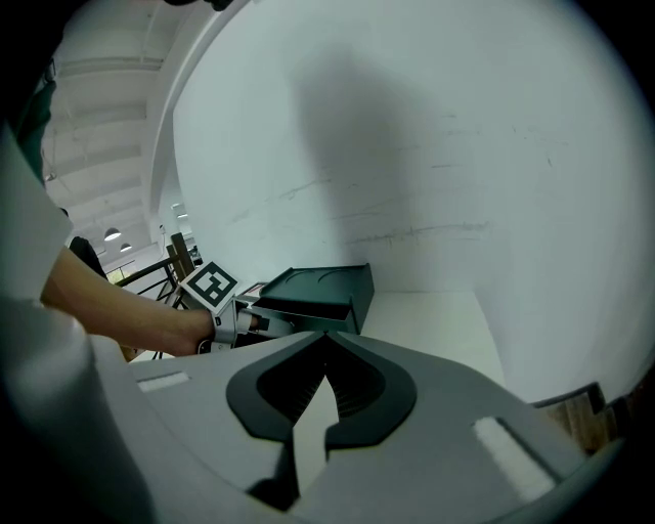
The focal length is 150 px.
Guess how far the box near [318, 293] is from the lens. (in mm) approx. 305 millimeters
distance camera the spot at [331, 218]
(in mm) approx. 356 millimeters
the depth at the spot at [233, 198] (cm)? approx. 49.4 centimeters
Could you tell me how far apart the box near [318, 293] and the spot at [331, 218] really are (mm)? approx. 173 millimeters
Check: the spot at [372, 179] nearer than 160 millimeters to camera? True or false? false
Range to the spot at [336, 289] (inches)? approx. 11.9 inches
